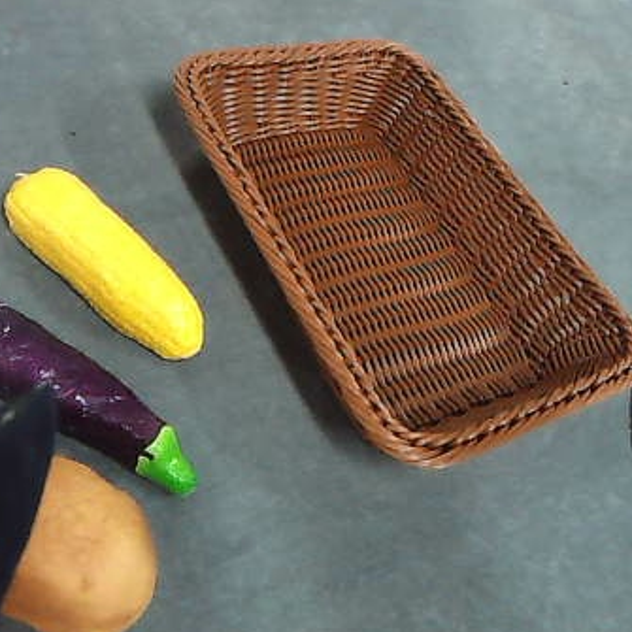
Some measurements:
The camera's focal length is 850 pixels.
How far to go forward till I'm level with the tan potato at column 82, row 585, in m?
about 0.143 metres
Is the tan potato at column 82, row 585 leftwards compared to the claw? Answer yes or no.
yes
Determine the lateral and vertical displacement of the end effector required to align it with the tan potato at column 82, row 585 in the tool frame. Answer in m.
left: 0.100 metres, down: 0.165 metres
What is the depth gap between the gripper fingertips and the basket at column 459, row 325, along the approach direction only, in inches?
about 14.5 inches
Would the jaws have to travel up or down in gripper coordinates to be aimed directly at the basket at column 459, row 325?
down
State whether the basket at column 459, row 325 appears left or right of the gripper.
right
